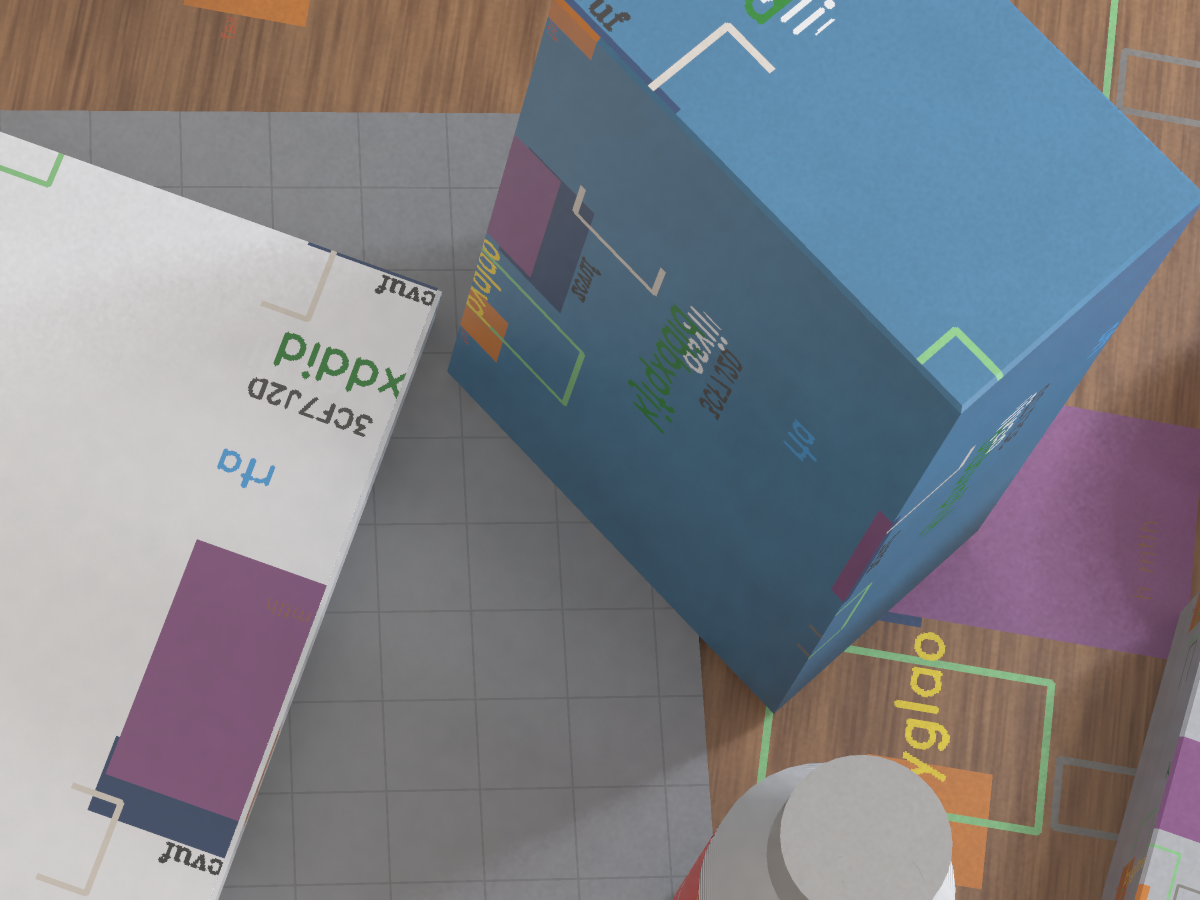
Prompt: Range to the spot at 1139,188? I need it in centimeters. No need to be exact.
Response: 66 cm

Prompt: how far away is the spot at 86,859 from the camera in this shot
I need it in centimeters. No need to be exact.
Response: 75 cm

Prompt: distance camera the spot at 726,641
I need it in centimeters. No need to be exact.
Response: 79 cm

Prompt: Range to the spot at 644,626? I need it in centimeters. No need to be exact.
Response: 80 cm

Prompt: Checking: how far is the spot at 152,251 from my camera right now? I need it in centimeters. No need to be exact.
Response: 80 cm

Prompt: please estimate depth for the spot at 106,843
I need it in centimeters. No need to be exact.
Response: 76 cm

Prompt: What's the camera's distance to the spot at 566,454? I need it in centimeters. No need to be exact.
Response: 79 cm

